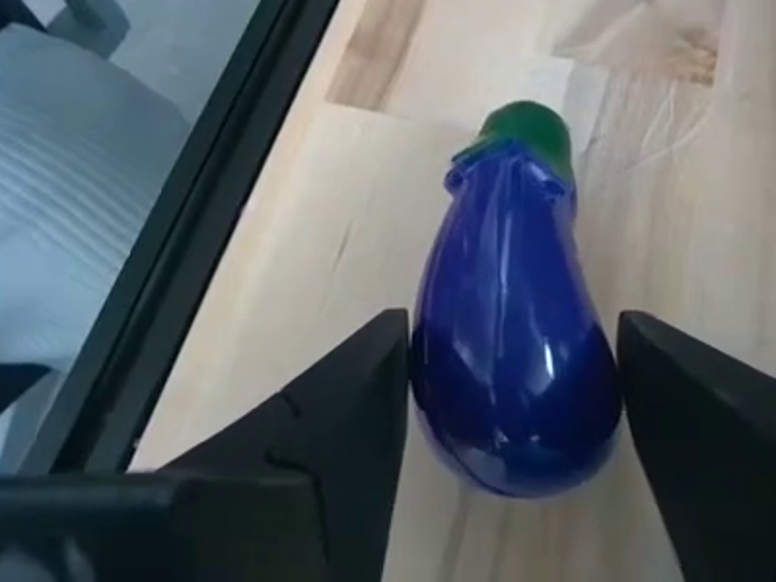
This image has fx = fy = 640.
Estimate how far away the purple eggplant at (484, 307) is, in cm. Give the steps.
Physical size: about 2.7 cm
Edges: (414, 322), (584, 288)
Size in the image = sqrt((584 - 414)^2 + (322 - 288)^2) = 173 px
Distance = focal length * physical size / size in the image = 640 * 2.7 / 173 = 10.0 cm
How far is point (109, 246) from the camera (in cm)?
40.2
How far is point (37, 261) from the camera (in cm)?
39.6
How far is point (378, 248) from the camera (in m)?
0.14
